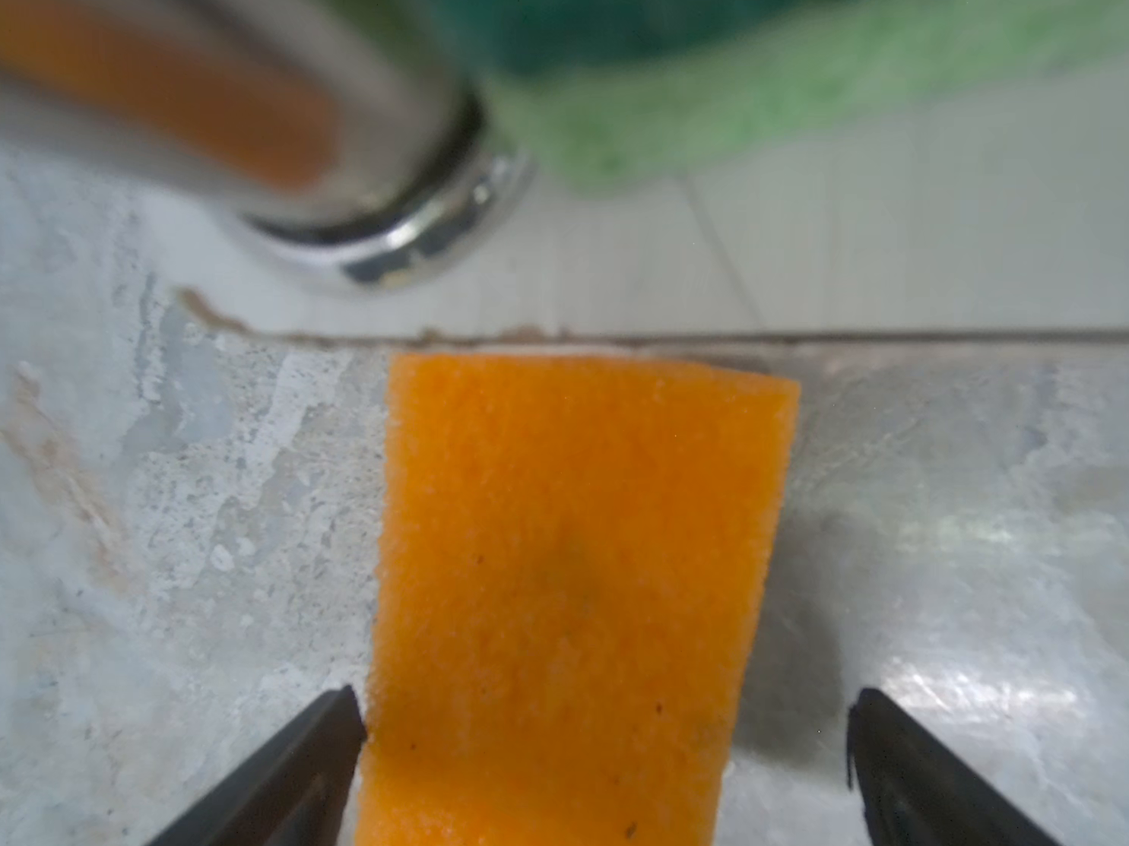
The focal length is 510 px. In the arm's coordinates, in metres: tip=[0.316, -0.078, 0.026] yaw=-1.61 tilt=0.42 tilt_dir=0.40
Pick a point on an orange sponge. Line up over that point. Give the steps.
Orange sponge: pixel (585, 480)
Where the gripper would land: (597, 721)
Gap right in the image ≈ -0.001 m
Gap up in the image ≈ 0.043 m
Image right, in the arm's axes = (cos(yaw), sin(yaw)) = (cos(-1.61), sin(-1.61)) = (-0.039, -0.999)
Image up, in the arm's axes = (-sin(yaw), cos(yaw)) = (0.999, -0.039)
Move = gap right · image right + gap up · image up = -0.001 · (-0.039, -0.999) + 0.043 · (0.999, -0.039) = (0.043, -0.001) m
Target = tip + move = (0.316, -0.078) + (0.043, -0.001) = (0.359, -0.079) m
Length of the move = √(0.043² + (-0.001)²) = 0.043 m
Lined up before the move (within 0.02 m)? 0.043 ≥ 0.02, so no
